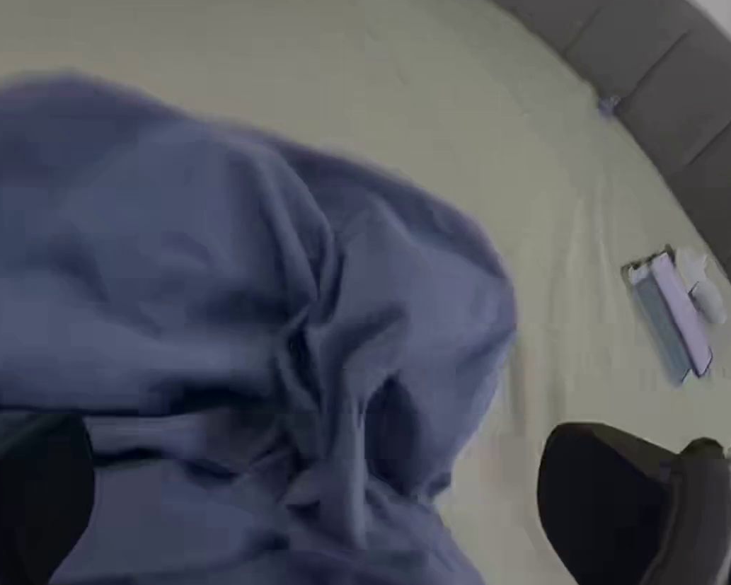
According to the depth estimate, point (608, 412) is 26.4 centimetres from the camera.
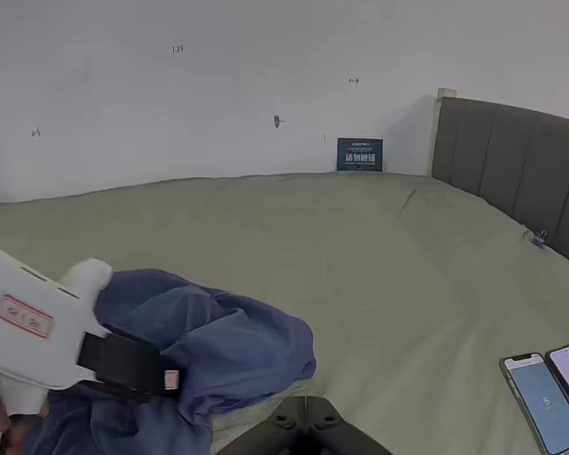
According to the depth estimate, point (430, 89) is 104.8 centimetres from the camera.
